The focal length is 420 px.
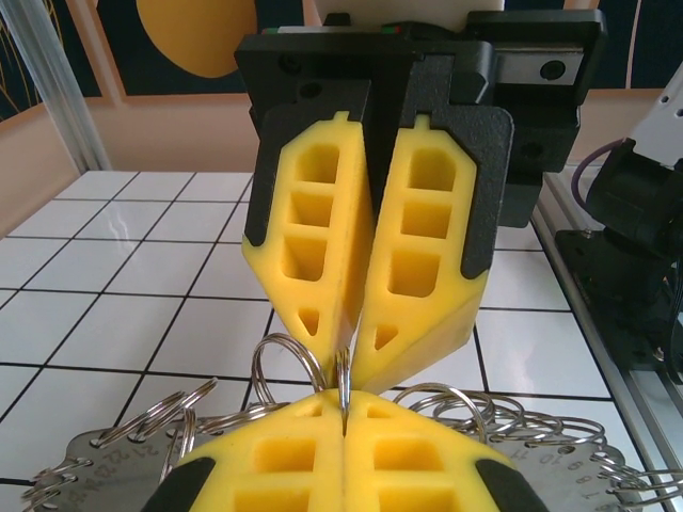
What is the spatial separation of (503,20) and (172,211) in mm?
568

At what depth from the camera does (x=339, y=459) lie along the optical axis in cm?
6.5

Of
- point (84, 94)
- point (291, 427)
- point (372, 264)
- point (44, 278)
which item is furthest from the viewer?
point (84, 94)

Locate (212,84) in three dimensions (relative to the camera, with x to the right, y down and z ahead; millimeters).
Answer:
(-202, -277, 670)

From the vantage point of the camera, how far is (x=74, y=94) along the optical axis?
2.265 ft

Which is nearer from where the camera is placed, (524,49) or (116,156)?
(524,49)

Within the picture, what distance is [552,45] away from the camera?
10.7 cm

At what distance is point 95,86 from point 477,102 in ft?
2.545

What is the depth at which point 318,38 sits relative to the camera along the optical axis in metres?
0.116

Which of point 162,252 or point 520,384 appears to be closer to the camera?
point 520,384

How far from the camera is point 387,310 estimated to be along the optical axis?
9.3 centimetres

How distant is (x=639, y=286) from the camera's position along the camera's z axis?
39.4 centimetres

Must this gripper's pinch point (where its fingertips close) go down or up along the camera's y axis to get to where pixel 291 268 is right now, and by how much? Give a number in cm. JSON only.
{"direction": "up", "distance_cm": 3.2}

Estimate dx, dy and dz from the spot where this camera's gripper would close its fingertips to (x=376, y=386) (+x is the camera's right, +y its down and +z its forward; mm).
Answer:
(7, -5, 2)

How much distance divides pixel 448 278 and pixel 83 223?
627mm

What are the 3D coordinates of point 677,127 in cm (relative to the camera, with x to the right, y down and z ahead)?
(25.7, -10.0, 31.8)

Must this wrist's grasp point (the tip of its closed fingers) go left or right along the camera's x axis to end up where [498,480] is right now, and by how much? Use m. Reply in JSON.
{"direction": "right", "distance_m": 0.021}

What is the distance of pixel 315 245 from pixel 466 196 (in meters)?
0.036

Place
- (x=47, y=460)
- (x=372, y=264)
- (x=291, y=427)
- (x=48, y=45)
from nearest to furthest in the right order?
(x=291, y=427)
(x=372, y=264)
(x=47, y=460)
(x=48, y=45)

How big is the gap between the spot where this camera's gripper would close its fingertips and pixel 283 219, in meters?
0.047

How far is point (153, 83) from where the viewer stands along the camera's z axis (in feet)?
2.225

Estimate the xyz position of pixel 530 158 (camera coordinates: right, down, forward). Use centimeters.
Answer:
(5.9, -3.1, 12.9)

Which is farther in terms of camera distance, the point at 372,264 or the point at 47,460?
the point at 47,460

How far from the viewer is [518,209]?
14.4 centimetres

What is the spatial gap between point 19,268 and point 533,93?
59.5 cm

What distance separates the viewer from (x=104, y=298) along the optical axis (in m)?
0.461

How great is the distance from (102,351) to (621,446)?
17.62 inches
